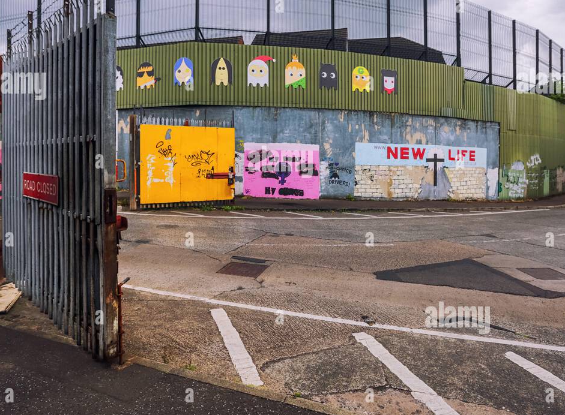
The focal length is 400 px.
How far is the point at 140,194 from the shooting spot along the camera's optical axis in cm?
1385

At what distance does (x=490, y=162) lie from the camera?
76.8 ft

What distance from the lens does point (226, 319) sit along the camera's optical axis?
4.88 m

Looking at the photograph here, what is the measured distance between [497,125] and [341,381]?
24483 mm

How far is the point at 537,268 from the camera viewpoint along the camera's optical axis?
8.01m

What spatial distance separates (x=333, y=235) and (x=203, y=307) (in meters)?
6.20

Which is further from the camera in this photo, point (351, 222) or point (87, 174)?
point (351, 222)

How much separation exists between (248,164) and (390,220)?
7281 millimetres

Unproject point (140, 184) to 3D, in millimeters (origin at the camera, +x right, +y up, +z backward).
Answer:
(-4886, 806, -13804)

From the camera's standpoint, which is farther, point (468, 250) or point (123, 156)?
point (123, 156)

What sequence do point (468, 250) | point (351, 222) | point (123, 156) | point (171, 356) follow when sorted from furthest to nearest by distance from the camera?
point (123, 156), point (351, 222), point (468, 250), point (171, 356)

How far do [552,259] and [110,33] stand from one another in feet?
31.3

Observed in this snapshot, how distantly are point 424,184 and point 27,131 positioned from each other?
19.7 metres

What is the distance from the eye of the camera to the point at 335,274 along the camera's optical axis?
714 centimetres

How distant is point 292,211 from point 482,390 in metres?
12.4

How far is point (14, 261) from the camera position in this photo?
17.0 feet

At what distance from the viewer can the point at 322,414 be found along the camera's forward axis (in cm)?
286

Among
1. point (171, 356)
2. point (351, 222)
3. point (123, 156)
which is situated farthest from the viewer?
point (123, 156)

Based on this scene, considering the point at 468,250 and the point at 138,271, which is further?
the point at 468,250

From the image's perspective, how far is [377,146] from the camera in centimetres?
2019

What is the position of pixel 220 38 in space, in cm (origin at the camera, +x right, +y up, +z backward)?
(-296, 809, -1894)

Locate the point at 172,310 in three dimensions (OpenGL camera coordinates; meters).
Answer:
(-1.38, -1.29, -5.11)

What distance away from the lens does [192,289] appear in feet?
19.9
